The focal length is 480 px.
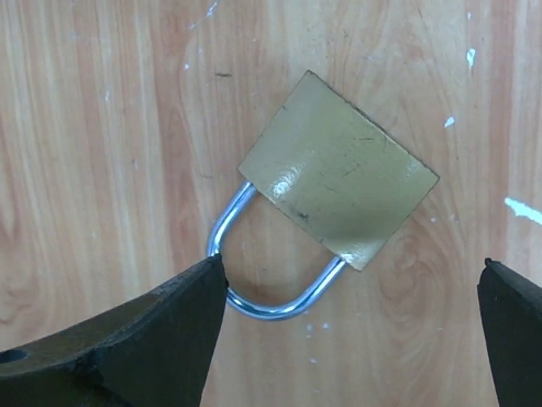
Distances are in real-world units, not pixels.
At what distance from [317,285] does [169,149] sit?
0.089 meters

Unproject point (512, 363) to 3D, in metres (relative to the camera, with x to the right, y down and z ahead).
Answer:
(0.058, 0.039, 0.107)

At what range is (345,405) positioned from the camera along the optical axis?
212mm

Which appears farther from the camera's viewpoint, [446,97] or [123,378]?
[446,97]

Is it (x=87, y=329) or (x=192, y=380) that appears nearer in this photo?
(x=87, y=329)

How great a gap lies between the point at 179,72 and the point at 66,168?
0.073 m

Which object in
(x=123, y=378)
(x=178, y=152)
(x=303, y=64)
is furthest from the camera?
(x=178, y=152)

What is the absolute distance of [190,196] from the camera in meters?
0.223

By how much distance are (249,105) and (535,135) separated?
0.391 feet

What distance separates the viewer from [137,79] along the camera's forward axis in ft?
0.735

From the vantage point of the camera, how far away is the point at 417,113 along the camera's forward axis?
0.612ft

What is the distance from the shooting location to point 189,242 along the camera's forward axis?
226 millimetres

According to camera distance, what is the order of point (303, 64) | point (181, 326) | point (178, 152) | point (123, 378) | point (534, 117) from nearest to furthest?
point (123, 378)
point (181, 326)
point (534, 117)
point (303, 64)
point (178, 152)

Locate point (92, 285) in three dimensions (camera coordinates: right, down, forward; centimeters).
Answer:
(-8.4, 4.0, 24.5)

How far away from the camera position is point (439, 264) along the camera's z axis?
0.191 metres

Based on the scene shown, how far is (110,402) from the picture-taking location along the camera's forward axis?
0.272 ft

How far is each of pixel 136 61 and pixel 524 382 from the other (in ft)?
0.651

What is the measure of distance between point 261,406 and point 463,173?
14.2cm

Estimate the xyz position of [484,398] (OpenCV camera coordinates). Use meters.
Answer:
(0.092, 0.085, 0.192)

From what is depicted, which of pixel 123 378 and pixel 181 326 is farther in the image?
pixel 181 326

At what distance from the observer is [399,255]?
0.643 feet

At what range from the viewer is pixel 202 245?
22.5 centimetres

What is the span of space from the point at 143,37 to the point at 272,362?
0.510 feet
